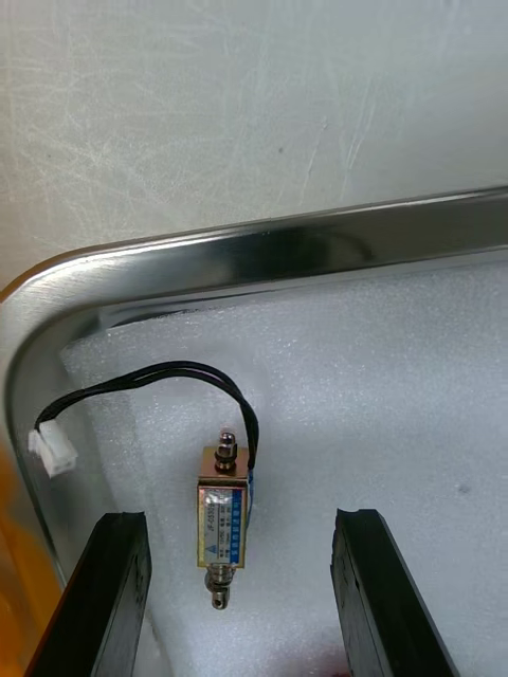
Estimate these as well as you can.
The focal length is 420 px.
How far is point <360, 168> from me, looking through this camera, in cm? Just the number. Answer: 11
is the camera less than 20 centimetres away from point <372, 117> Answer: yes
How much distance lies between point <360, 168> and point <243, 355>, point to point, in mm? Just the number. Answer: 58
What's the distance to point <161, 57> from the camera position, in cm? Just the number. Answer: 10
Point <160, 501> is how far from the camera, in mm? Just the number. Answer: 129
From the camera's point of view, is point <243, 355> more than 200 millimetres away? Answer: no
